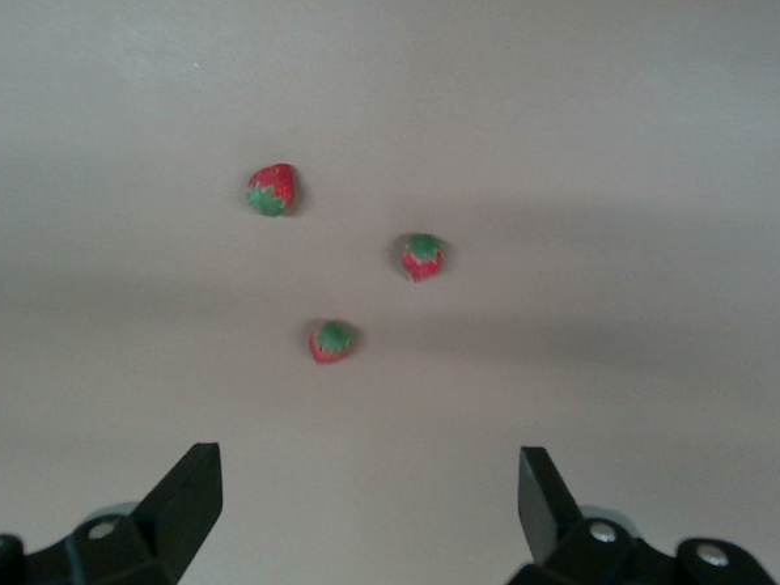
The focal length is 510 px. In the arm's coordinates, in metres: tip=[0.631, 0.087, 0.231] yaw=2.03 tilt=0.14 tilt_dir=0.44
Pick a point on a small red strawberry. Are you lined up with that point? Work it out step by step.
Small red strawberry: pixel (270, 193)
Going straight down, the gripper lands at: (392, 272)
Error right in the image ≈ -0.082 m
Error up in the image ≈ 0.065 m
Image right, in the arm's axes = (cos(yaw), sin(yaw)) = (cos(2.03), sin(2.03)) = (-0.443, 0.896)
Image up, in the arm's axes = (-sin(yaw), cos(yaw)) = (-0.896, -0.443)
Move = error right × image right + error up × image up = -0.082 × (-0.443, 0.896) + 0.065 × (-0.896, -0.443) = (-0.022, -0.102) m
Goal = tip + move = (0.631, 0.087) + (-0.022, -0.102) = (0.609, -0.015) m
Length of the move = √((-0.022)² + (-0.102)²) = 0.104 m
Lined up (within 0.02 m)? 0.104 ≥ 0.02, so no
